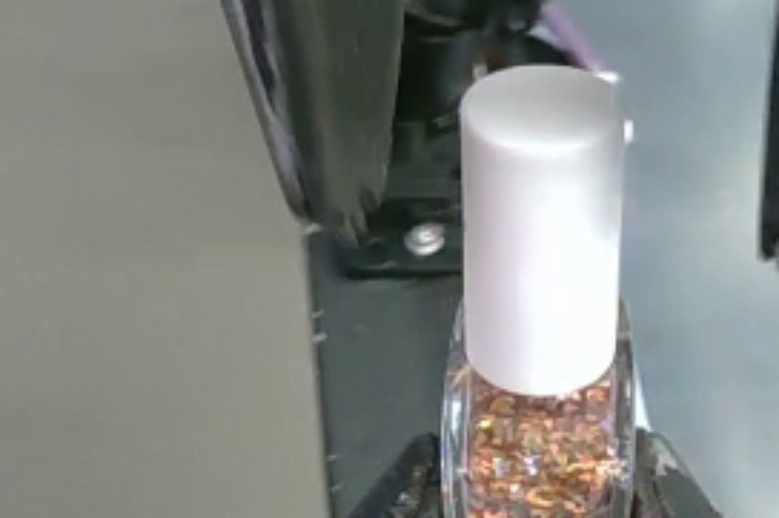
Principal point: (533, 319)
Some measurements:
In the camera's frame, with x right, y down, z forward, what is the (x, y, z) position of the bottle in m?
[0.001, 0.004, 0.114]
